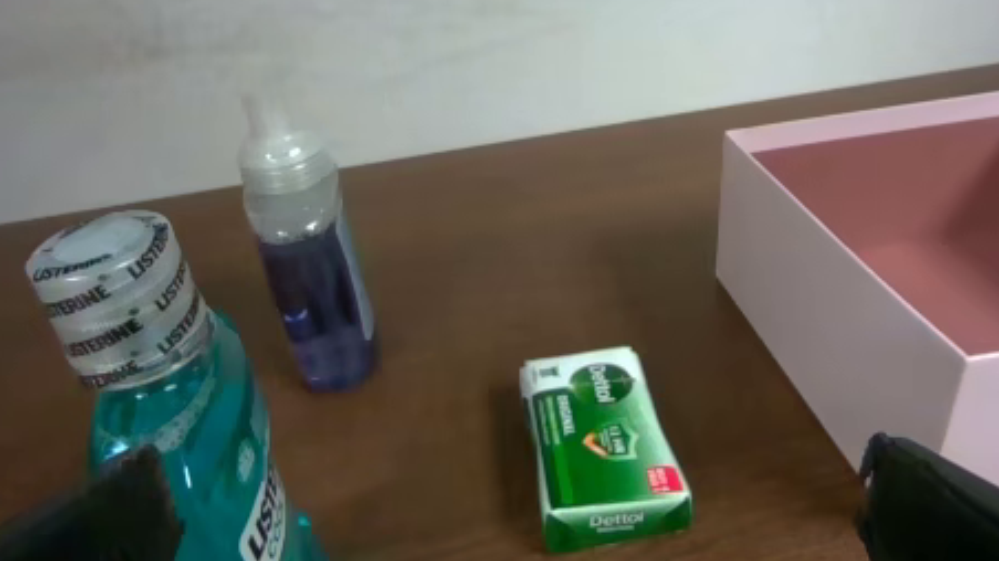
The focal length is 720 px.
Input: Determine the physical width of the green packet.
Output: 50 mm, roughly.
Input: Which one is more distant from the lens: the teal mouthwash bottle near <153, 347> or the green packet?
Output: It's the green packet.
